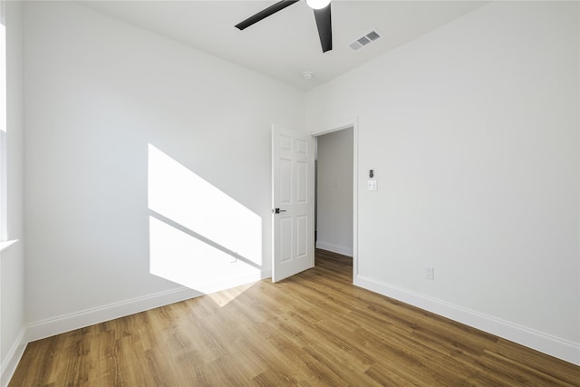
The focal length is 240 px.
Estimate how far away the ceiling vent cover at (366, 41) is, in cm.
256.0
